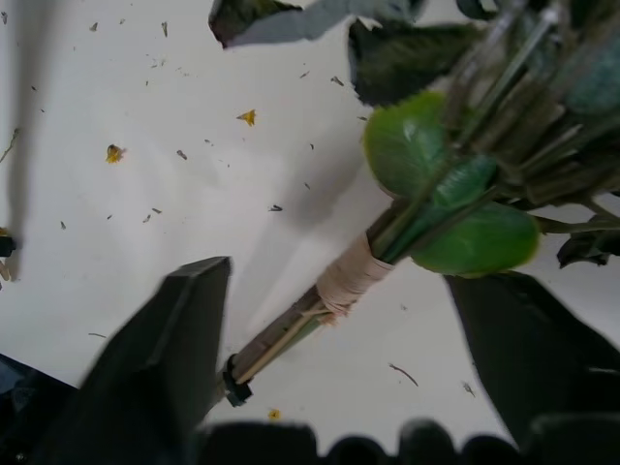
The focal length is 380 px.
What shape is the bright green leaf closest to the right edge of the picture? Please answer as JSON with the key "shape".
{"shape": "rounded"}
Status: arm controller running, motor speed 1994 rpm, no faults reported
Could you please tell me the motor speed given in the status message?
1994 rpm
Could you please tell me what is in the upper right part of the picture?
Leaves and stems of a bouquet
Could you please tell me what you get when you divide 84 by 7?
Dividing 84 by 7 gives 12.
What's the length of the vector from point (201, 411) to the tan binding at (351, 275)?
4.8 cm
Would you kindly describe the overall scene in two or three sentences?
A bundle of stems with green leaves lies diagonally on a white surface, wrapped with a tan band. Small dark and yellow plant fragments are scattered around it. Dark, blurry gripper parts are visible along the bottom of the view.
